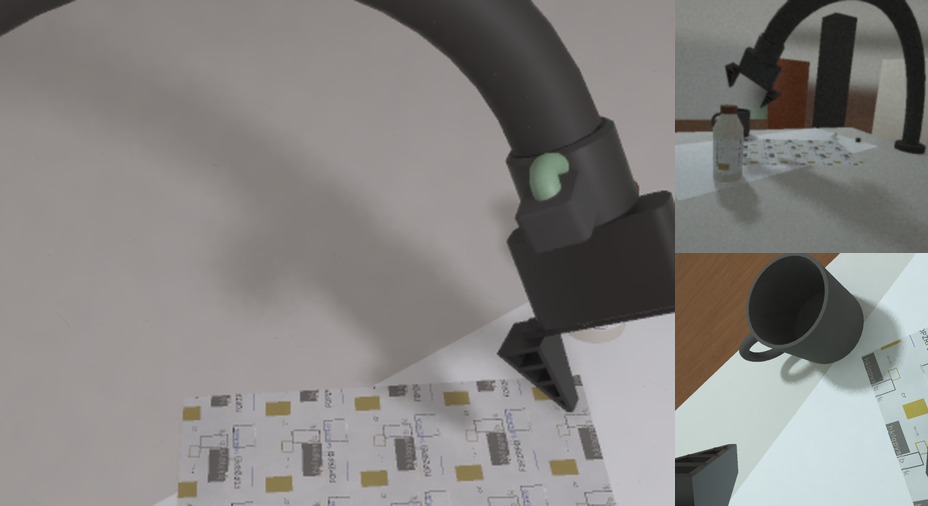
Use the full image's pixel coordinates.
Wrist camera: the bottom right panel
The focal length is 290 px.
At what distance from the camera does the mug at (796, 310) appear? (Unit: cm)
Answer: roughly 31.1 cm
Camera-to-point (708, 295) range? (Unit: cm)
Answer: roughly 161.2 cm
Quick one: depth of point (822, 374)? (Unit: cm)
Answer: roughly 29.9 cm
